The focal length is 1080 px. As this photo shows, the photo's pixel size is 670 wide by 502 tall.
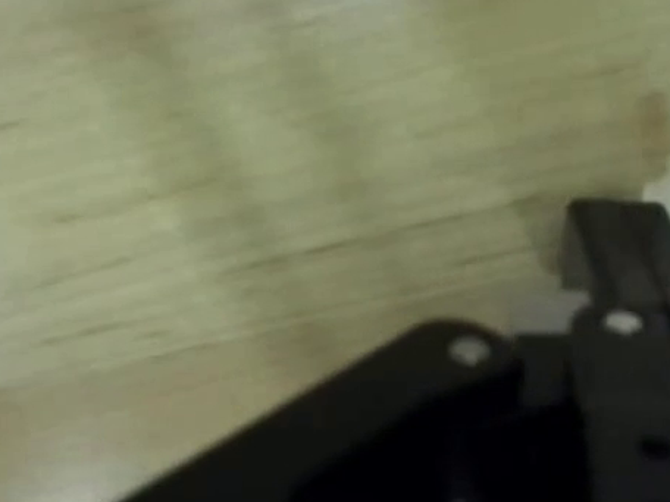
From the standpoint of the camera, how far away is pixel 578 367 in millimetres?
116

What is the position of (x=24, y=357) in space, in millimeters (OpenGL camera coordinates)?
(-52, -18, -190)

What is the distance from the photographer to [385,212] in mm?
172

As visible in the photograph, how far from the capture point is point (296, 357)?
0.185 meters

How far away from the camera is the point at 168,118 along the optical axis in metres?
0.168

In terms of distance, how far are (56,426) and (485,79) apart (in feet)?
0.317

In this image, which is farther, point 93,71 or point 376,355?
point 93,71

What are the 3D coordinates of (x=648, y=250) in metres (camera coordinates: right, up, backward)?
(0.043, 0.000, -0.145)

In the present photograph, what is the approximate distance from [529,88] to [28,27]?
7.6 centimetres

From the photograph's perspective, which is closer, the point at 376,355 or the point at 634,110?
the point at 376,355

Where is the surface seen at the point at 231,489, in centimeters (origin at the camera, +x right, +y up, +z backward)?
(-0.9, -2.1, -9.8)

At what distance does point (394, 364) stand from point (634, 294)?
0.036 metres

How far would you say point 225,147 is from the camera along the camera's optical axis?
0.169m

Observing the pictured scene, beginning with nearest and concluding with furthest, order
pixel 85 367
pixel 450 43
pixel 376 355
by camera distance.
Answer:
pixel 376 355 < pixel 450 43 < pixel 85 367

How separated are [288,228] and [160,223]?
0.020m

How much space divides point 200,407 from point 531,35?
8.6cm

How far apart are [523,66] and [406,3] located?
20 mm

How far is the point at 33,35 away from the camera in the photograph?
0.539 ft

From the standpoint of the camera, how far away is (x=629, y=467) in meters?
0.093

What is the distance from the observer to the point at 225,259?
178mm

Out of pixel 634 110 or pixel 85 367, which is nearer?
pixel 634 110

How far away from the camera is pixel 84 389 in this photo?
192mm

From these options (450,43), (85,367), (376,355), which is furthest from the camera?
(85,367)
